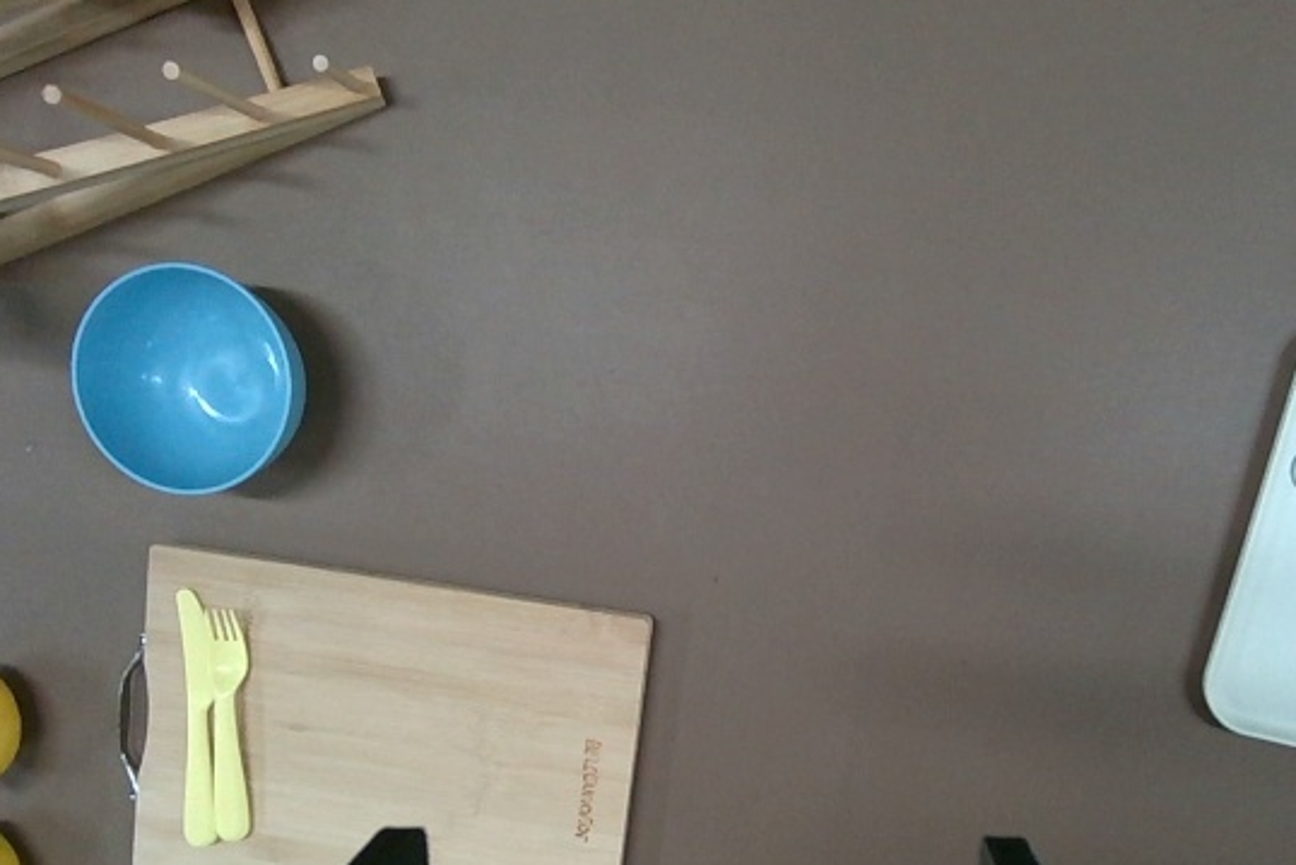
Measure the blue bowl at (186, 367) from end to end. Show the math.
Real span: about 13.3 cm
Opposite edges: (107, 456), (262, 301)
Span in the image = sqrt((262 - 107)^2 + (456 - 301)^2) = 219 px
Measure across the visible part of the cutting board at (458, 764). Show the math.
Real span: about 32.5 cm
Opposite edges: (147, 719), (628, 790)
Span in the image = sqrt((628 - 147)^2 + (790 - 719)^2) = 486 px
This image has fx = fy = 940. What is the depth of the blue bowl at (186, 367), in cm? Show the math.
Depth = focal length * real span / span in the image = 940 * 13.3 / 219 = 57.1 cm
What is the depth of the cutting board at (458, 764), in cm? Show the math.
Depth = focal length * real span / span in the image = 940 * 32.5 / 486 = 62.9 cm
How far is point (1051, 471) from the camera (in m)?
0.587
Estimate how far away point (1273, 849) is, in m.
0.610
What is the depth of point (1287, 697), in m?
0.593
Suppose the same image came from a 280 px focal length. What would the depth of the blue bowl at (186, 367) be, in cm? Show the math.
Depth = focal length * real span / span in the image = 280 * 13.3 / 219 = 17.0 cm
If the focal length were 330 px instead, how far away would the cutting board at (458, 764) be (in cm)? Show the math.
Depth = focal length * real span / span in the image = 330 * 32.5 / 486 = 22.1 cm
